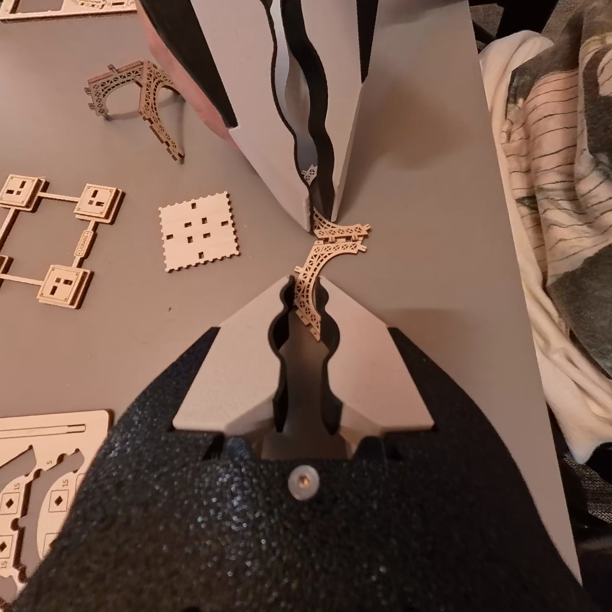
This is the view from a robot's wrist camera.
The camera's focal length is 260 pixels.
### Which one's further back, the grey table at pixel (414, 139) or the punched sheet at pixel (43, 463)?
The grey table.

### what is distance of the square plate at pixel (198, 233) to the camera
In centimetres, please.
16.4 cm.

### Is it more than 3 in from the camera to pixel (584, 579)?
Yes.

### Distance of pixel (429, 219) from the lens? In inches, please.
6.3 in.

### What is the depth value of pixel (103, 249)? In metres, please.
0.168 m.

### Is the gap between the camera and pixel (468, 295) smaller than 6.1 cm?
No.

